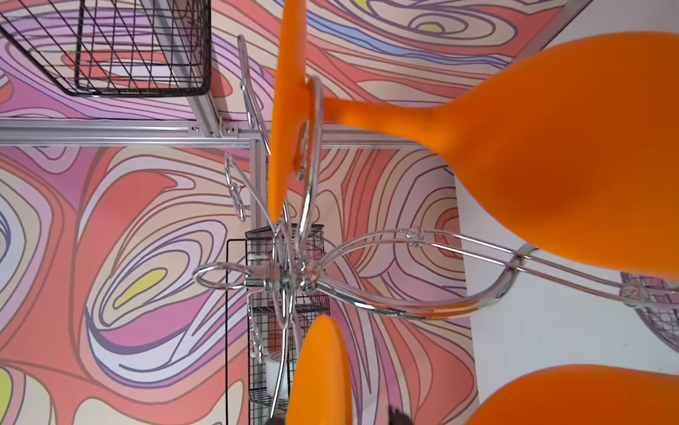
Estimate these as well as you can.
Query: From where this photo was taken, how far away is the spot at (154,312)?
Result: Around 63.3 cm.
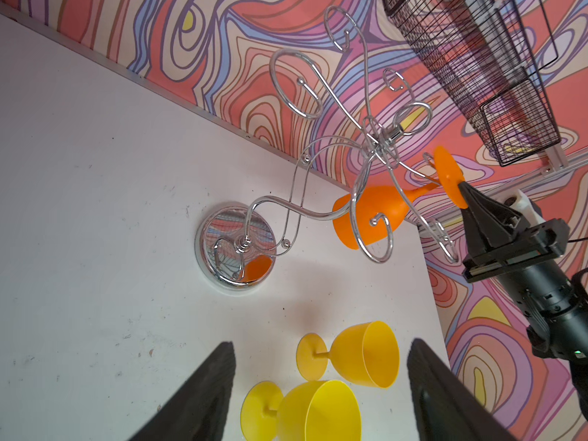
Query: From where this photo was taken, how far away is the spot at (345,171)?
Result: Around 73.0 cm.
